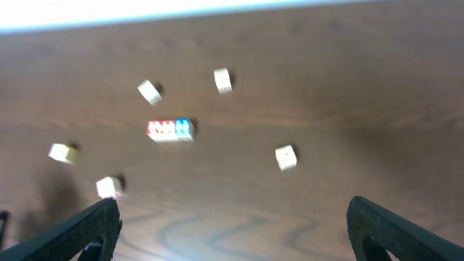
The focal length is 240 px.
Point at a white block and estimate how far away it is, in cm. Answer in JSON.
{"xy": [148, 91], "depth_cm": 53.9}
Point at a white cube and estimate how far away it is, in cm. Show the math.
Pixel: (286, 156)
Edge pixels: (283, 147), (289, 167)
Apparent span = sqrt((289 - 283)**2 + (167 - 147)**2) = 21 px
Real span ~ 3.8 cm
Depth = focal length * real span / apparent span = 240 * 3.8 / 21 = 43.4 cm
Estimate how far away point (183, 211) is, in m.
0.449
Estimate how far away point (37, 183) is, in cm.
52.5
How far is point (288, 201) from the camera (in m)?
0.425
